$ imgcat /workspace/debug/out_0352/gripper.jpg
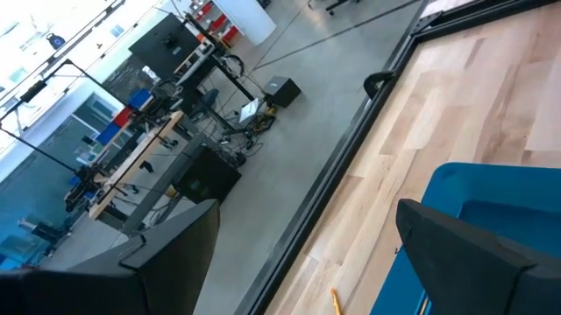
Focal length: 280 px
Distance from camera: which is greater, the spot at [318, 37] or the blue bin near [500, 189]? spot at [318, 37]
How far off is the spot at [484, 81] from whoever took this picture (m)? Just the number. 0.48
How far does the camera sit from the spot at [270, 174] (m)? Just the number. 2.66
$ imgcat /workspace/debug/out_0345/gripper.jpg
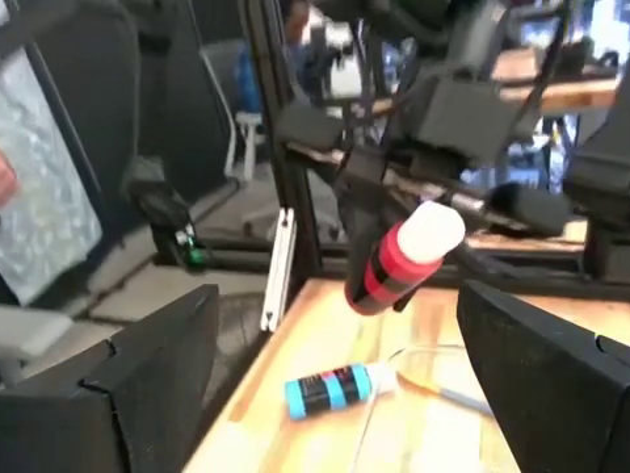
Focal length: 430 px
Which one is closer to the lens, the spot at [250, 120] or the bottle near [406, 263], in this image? bottle near [406, 263]
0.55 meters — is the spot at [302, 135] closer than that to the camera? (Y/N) Y
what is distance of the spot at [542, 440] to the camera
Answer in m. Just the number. 0.08
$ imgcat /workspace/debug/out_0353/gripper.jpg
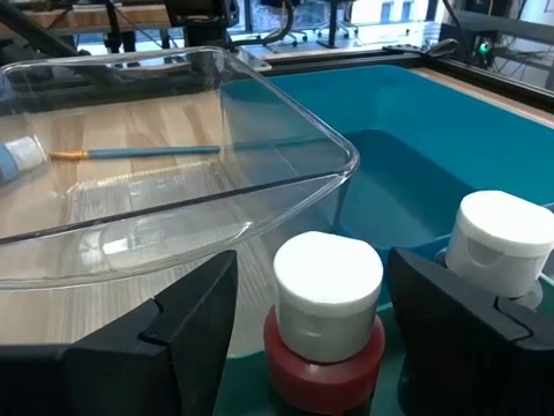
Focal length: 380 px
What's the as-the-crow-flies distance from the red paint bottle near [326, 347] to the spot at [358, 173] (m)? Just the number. 0.26
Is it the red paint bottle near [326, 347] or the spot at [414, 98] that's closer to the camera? red paint bottle near [326, 347]
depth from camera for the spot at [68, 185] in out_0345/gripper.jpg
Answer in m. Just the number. 2.32
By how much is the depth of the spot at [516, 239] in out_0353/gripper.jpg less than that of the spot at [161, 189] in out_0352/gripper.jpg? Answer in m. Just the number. 2.71
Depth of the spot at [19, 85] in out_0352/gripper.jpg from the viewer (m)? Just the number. 3.84
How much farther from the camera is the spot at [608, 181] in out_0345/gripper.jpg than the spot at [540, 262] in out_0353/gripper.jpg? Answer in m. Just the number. 0.29
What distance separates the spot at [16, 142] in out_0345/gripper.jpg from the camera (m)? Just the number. 2.01
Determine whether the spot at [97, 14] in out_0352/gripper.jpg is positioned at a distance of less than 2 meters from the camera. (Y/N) N
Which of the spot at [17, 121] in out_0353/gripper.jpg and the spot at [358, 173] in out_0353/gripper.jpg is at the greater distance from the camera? spot at [358, 173] in out_0353/gripper.jpg
